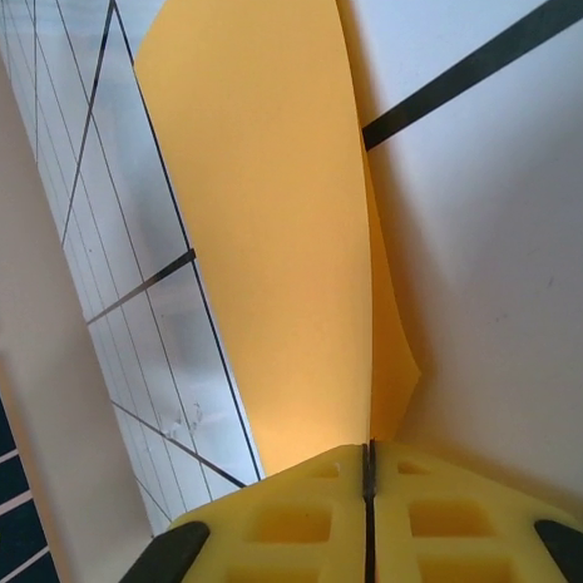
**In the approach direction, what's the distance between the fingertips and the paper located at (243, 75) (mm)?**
Approx. 55 mm.

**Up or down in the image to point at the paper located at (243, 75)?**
Up.

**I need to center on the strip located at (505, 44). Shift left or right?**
Right.

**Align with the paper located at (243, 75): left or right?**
Left.

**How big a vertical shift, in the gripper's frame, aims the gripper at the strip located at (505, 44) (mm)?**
72 mm up.

